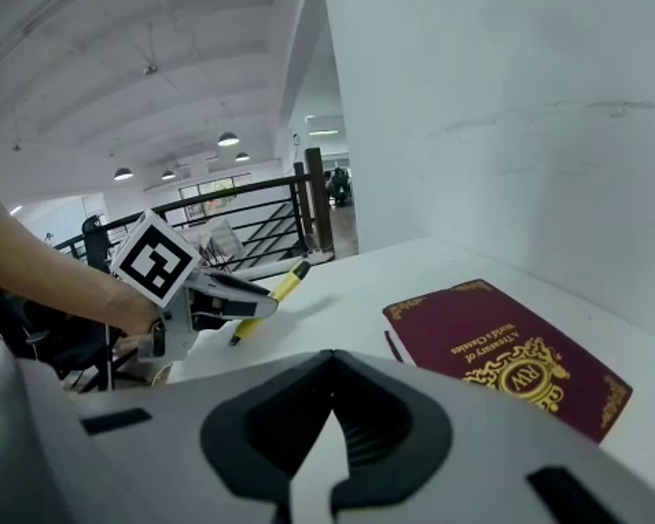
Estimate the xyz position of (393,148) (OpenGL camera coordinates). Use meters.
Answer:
(0.220, 0.378, -0.617)

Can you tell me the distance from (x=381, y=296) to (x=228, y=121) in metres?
5.951

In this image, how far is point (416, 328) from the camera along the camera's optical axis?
0.199 m

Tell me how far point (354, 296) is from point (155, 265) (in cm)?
29.2

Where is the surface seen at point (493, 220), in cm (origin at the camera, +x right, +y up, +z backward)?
(34.5, 8.3, -35.5)

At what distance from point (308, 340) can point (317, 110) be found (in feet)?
16.288

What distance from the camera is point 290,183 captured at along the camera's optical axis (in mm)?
2057

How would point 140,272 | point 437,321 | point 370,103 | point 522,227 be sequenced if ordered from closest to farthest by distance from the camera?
point 140,272 < point 437,321 < point 522,227 < point 370,103

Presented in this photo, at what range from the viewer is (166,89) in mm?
2907

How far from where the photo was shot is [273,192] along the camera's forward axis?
2.353 metres

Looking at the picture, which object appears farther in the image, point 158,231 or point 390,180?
point 390,180

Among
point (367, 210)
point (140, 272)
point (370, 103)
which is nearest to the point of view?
point (140, 272)

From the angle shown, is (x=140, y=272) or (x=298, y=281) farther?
(x=298, y=281)

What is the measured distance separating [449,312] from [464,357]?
0.064 metres

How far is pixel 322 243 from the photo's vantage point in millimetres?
2491

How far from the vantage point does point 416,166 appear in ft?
1.768

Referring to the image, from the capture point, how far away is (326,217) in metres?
2.360

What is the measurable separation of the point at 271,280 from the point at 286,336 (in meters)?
0.211

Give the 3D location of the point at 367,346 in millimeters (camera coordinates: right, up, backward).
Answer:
(50, -107, -251)

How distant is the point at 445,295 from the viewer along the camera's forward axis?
0.238 meters

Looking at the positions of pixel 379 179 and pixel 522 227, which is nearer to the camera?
pixel 522 227

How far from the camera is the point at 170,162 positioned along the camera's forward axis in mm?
4660
